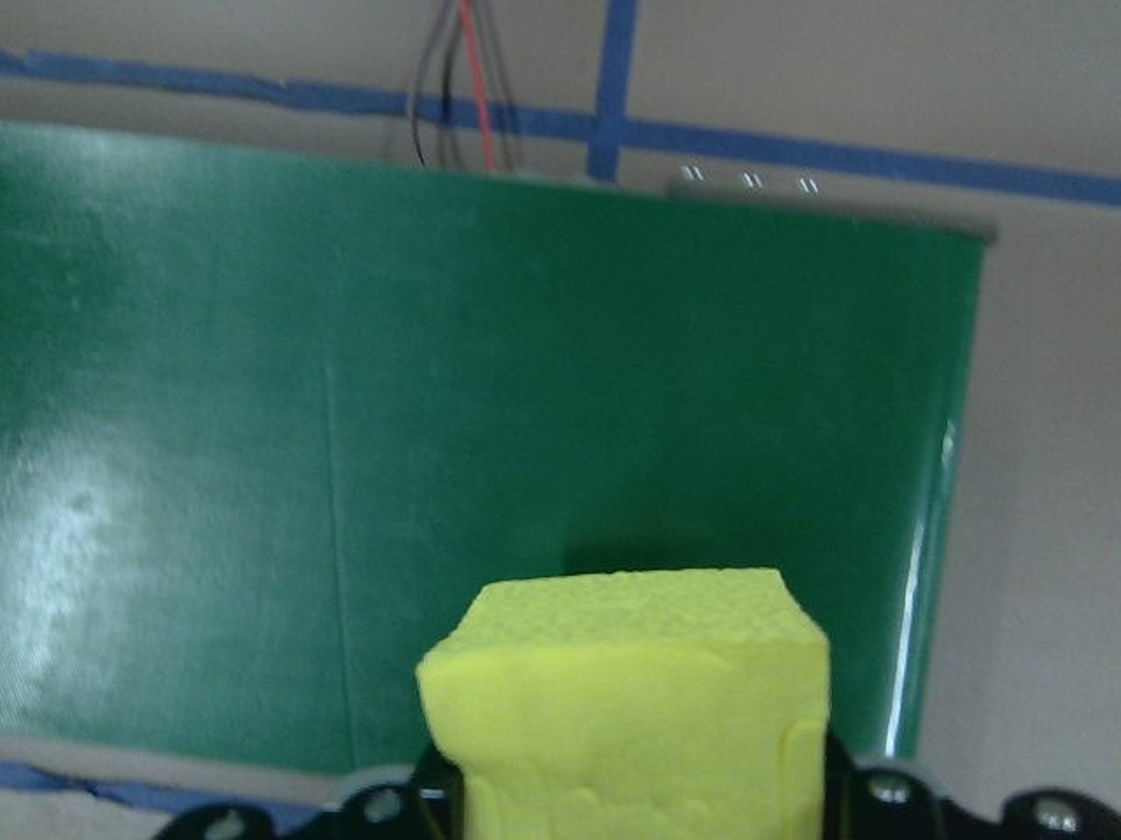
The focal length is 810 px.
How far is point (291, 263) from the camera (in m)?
0.195
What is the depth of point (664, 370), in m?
0.193
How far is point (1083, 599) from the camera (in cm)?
26.0
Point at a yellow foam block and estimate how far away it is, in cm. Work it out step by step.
Location: (627, 704)
Opposite edges: (424, 704), (827, 704)
Span in pixels = 827 - 424 = 403 px
True span ≈ 6.4 cm
Distance from the camera = focal length · true span / span in pixels = 810 · 6.4 / 403 = 12.9 cm
